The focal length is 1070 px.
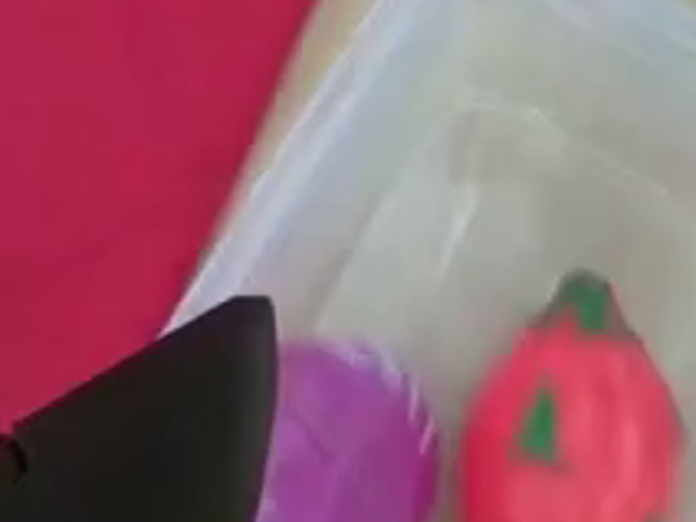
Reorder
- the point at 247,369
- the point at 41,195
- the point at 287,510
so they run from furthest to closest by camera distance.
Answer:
the point at 41,195 > the point at 287,510 > the point at 247,369

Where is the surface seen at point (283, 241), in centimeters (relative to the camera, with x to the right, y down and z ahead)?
(-1.5, -0.5, 26.8)

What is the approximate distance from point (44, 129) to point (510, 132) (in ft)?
0.39

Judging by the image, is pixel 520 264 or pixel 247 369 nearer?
pixel 247 369

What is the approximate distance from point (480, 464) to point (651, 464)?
0.115ft

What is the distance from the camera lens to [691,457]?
10.22 inches

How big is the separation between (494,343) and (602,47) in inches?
3.43

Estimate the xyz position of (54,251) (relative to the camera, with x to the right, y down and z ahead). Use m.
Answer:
(-0.069, -0.003, 0.264)

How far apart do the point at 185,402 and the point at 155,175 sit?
0.626 ft

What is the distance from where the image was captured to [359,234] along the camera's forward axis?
0.884 feet

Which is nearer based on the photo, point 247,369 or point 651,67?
point 247,369

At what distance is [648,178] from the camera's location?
275 millimetres

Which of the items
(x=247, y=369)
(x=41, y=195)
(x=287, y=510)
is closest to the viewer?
(x=247, y=369)

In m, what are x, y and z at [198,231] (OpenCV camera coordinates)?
(-0.036, -0.008, 0.267)

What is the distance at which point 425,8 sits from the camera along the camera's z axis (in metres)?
0.28

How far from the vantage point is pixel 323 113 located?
0.906 feet

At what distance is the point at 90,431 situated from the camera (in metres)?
0.08

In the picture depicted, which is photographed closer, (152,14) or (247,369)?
(247,369)

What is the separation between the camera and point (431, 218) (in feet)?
0.89

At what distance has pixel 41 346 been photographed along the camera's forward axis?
25.9cm

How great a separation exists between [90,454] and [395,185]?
20.3 cm

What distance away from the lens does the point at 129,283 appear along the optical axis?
263mm

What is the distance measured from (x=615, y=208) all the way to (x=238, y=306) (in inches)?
7.36
